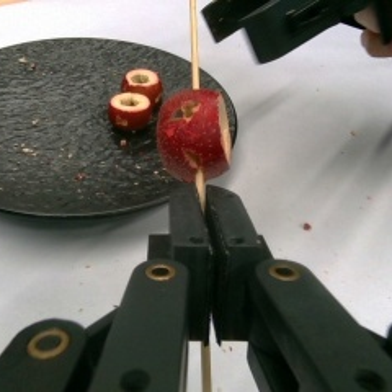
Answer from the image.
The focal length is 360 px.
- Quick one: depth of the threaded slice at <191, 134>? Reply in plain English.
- In camera coordinates, the threaded slice at <191, 134> has a depth of 8.9 cm.
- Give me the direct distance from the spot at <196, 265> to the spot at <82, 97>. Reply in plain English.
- A straight line from the spot at <196, 265> to the spot at <82, 97> would be 22.3 cm long.
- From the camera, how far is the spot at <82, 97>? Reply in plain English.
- The estimated depth of the spot at <82, 97> from the camera is 26.3 cm.
